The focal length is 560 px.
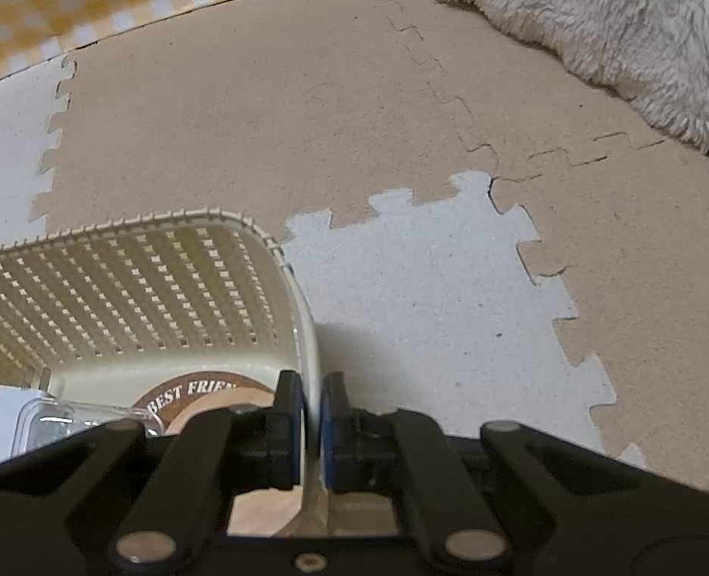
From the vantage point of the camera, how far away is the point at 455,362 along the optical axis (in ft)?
0.839

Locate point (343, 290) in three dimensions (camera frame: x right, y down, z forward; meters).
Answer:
(-0.005, 0.001, 0.283)

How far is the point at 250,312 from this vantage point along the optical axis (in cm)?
22.4

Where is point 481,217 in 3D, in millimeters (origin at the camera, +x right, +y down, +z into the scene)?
(69, -37, 297)

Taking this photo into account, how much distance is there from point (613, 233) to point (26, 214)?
14.79 inches

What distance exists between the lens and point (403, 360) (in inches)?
10.24

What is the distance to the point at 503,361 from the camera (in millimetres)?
253

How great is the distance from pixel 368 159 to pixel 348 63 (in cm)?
10.1

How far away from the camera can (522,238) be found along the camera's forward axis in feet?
0.941

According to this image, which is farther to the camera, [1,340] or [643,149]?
[643,149]

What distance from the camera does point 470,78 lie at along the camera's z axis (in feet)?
1.171

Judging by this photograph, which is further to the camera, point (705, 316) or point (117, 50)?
point (117, 50)

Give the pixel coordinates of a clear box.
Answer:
[40, 421]

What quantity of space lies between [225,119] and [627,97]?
273 millimetres

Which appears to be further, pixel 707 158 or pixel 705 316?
pixel 707 158

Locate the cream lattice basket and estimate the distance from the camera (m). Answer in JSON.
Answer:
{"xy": [93, 297], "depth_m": 0.212}

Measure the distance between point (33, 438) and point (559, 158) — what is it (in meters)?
0.321

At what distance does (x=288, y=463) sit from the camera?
0.094 m

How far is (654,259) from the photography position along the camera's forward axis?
27.0 centimetres
